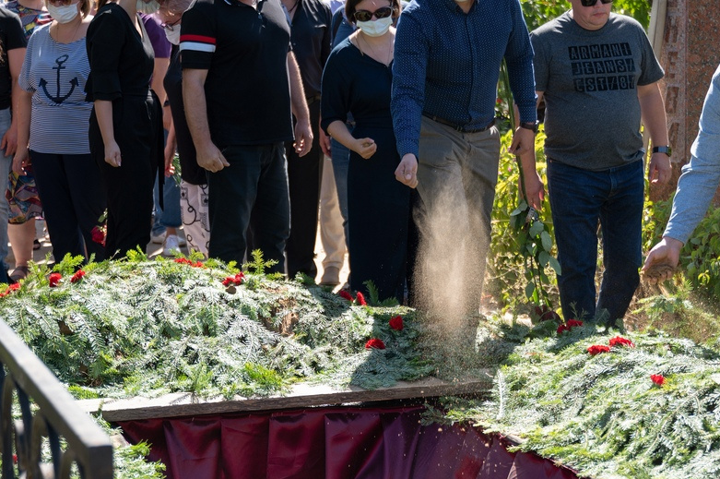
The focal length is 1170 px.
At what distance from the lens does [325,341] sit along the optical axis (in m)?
4.69

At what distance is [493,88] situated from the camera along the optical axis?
203 inches

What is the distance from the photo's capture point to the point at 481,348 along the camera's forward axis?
15.0 feet

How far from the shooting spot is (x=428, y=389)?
423cm

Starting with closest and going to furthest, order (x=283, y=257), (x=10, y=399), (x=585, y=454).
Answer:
1. (x=10, y=399)
2. (x=585, y=454)
3. (x=283, y=257)

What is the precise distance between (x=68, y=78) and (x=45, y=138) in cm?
35

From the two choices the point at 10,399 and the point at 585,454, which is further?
the point at 585,454

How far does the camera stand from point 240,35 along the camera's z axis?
5567mm

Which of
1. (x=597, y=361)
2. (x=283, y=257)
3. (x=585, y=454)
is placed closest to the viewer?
(x=585, y=454)

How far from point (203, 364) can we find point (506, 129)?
4.79 meters

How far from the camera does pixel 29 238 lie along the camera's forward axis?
293 inches

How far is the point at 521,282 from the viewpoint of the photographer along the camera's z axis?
6.80 meters

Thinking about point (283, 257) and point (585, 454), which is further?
point (283, 257)

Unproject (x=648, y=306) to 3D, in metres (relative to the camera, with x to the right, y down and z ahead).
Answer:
(1.20, 0.28, 4.84)

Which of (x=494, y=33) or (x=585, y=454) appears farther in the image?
(x=494, y=33)

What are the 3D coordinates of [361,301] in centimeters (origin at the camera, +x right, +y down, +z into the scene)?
(1, 27, 506)

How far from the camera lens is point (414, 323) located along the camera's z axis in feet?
16.0

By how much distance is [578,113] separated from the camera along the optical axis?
5.22 meters

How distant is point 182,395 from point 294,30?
3303 millimetres

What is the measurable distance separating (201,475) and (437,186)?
1.72 m

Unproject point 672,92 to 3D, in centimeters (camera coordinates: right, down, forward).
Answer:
(194, -91, 727)

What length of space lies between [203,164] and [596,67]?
1858mm

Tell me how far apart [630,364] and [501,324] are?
939 mm
